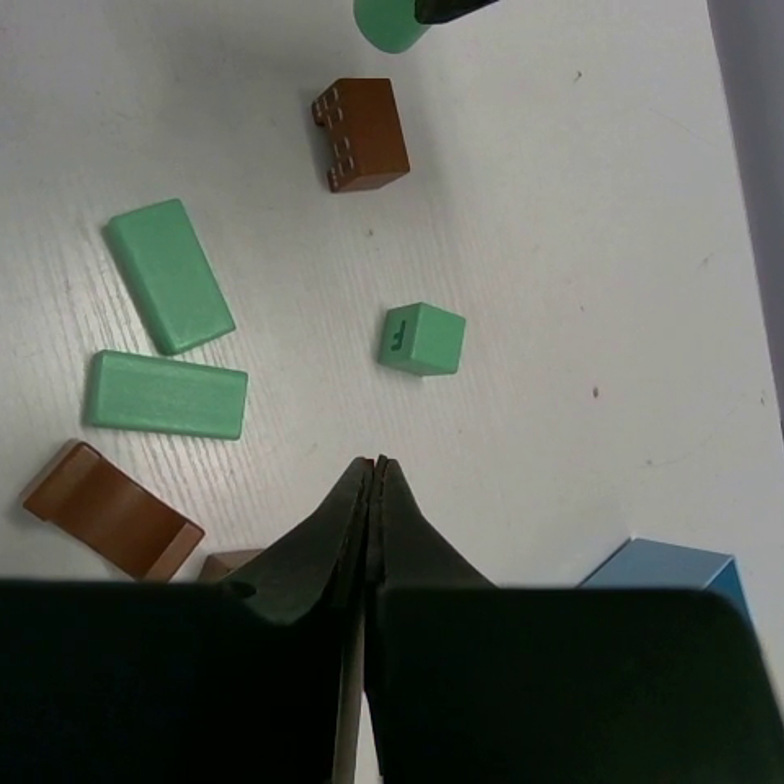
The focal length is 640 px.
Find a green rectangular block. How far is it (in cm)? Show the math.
Pixel: (160, 257)
Opposite edges: (138, 209), (198, 343)
Span in pixels = √((198 - 138)² + (343 - 209)²) = 147 px
True span ≈ 5.8 cm
Depth = focal length × true span / span in pixels = 640 × 5.8 / 147 = 25.3 cm
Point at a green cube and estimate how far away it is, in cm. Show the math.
Pixel: (422, 343)
Opposite edges: (382, 332), (461, 346)
Span in pixels = √((461 - 382)² + (346 - 332)²) = 80 px
True span ≈ 4.0 cm
Depth = focal length × true span / span in pixels = 640 × 4.0 / 80 = 32.0 cm
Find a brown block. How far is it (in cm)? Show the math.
Pixel: (80, 494)
Opposite edges: (46, 468), (179, 568)
Span in pixels = √((179 - 46)² + (568 - 468)²) = 166 px
True span ≈ 6.1 cm
Depth = focal length × true span / span in pixels = 640 × 6.1 / 166 = 23.5 cm
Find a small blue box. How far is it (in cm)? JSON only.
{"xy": [642, 564], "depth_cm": 40.4}
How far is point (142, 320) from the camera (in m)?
0.268
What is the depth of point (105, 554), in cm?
24.8
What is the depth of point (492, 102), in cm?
37.2
